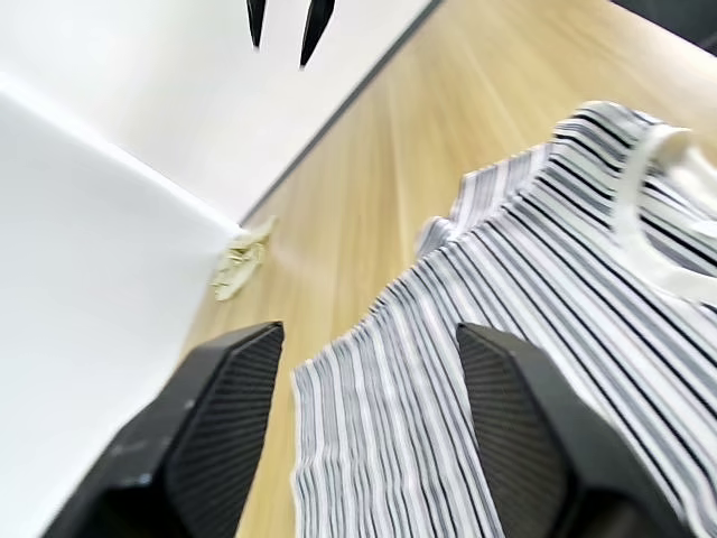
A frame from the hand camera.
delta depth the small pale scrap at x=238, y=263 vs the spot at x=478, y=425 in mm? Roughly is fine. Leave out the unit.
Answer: 722
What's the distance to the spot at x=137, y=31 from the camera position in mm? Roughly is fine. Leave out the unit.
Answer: 726
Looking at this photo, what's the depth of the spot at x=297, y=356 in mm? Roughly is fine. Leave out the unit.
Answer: 452
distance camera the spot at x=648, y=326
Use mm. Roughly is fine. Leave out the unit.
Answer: 199
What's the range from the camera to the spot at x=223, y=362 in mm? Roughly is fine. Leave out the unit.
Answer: 70
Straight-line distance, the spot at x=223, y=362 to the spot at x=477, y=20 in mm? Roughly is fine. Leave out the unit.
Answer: 679
